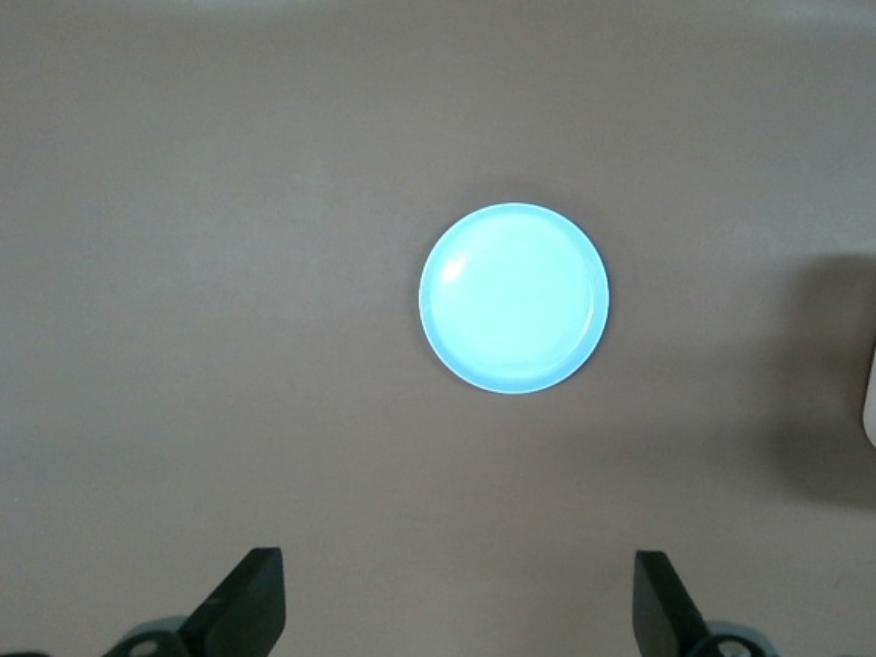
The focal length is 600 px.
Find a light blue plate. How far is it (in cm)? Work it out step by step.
Position in the image: (513, 287)
Edge pixels: (447, 232), (581, 365)
Apparent size = √((581 - 447)² + (365 - 232)²) = 189 px
True size ≈ 18.6 cm
Distance from the camera = focal length · true size / apparent size = 600 · 18.6 / 189 = 59.0 cm
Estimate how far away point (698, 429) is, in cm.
60.8
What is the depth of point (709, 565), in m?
0.62
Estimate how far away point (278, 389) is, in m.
0.61
